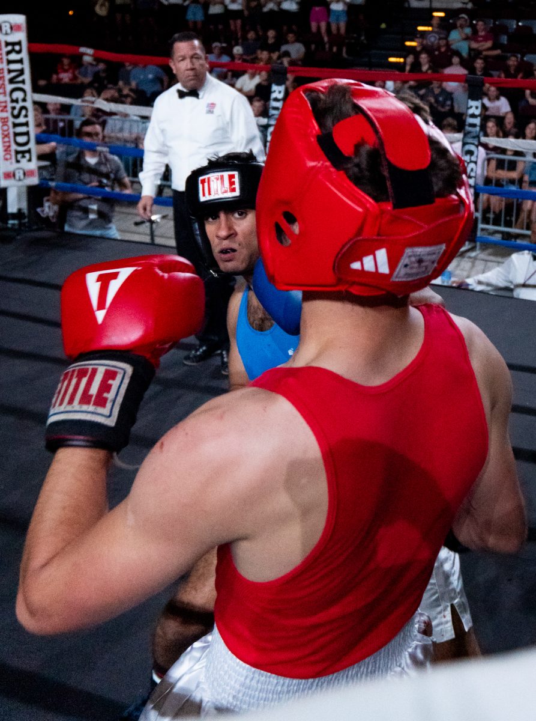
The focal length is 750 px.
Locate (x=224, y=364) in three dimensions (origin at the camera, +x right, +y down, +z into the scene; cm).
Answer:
(-18, 2, 317)

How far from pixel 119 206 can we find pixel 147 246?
2456mm

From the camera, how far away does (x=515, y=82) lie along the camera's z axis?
156 inches

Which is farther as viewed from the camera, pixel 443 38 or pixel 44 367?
pixel 443 38

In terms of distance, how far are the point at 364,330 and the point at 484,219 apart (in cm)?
504

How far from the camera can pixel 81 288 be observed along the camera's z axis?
1.01 meters

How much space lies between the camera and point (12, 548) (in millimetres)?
2049

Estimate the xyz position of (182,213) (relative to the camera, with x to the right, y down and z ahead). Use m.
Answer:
(-0.40, -0.69, 3.51)

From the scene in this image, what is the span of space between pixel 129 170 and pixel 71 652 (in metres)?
4.84

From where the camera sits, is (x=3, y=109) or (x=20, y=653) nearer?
(x=20, y=653)

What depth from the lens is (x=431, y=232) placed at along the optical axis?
73cm

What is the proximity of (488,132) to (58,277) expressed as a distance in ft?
11.0

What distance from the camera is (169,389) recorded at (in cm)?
300

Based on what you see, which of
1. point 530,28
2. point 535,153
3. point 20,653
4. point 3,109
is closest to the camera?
point 20,653

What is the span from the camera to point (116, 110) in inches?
192

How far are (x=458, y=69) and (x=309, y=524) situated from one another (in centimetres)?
784

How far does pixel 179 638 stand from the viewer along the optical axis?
142cm

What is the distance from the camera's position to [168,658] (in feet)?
4.75

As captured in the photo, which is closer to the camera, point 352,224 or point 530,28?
point 352,224

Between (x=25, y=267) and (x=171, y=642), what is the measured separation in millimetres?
3198

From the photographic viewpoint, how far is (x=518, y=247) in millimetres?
4316

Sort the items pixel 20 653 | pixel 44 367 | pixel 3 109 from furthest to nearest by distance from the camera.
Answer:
pixel 3 109, pixel 44 367, pixel 20 653

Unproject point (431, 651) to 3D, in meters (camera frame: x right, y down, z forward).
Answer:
(0.23, 0.40, 1.04)
